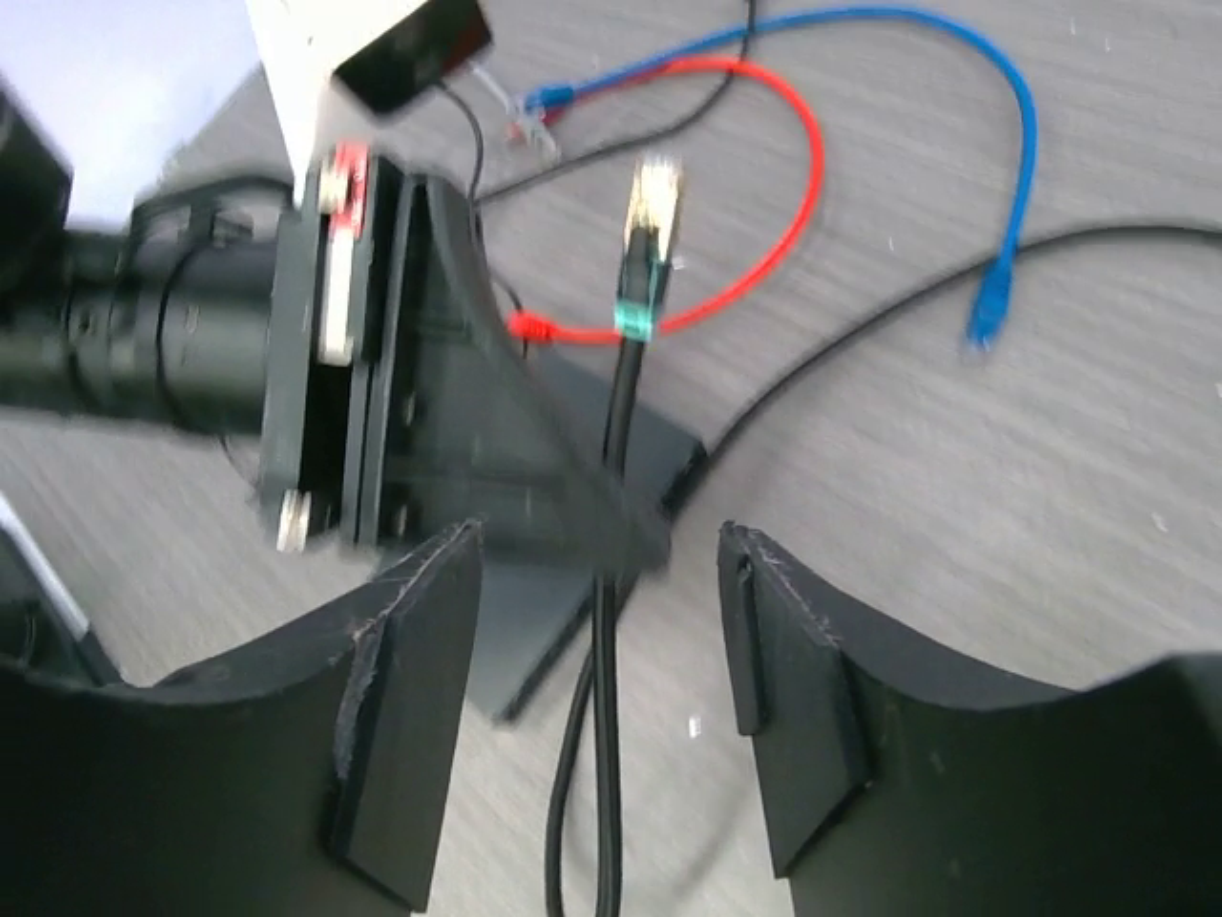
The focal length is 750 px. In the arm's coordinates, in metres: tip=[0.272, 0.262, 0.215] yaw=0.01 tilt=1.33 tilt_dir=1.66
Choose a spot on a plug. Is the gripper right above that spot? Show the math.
Plug: pixel (652, 228)
Where the gripper would land: (746, 690)
Error right in the image ~ 0.011 m, ignoring height (the point only appears left of the landing spot because of the viewpoint)
Error up in the image ~ 0.083 m
Image right, in the arm's axes = (cos(yaw), sin(yaw)) = (cos(0.01), sin(0.01)) = (1.000, 0.010)
Image up, in the arm's axes = (-sin(yaw), cos(yaw)) = (-0.010, 1.000)
Move = error right * image right + error up * image up = 0.011 * (1.000, 0.010) + 0.083 * (-0.010, 1.000) = (0.010, 0.083) m
Goal = tip + move = (0.272, 0.262) + (0.010, 0.083) = (0.282, 0.345) m
Distance to move = sqrt(0.010**2 + 0.083**2) = 0.084 m
Lined up (within 0.02 m)? 0.084 >= 0.02, so no
